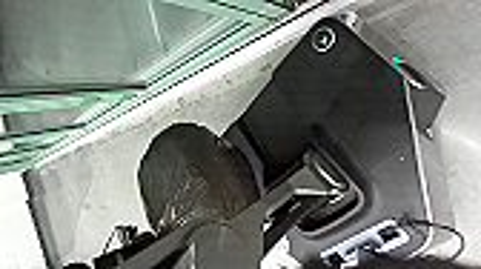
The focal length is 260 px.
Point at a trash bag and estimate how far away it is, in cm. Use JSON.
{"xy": [198, 184], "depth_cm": 52.9}
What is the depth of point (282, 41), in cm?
106.7
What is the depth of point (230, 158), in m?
0.58
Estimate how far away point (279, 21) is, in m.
0.99
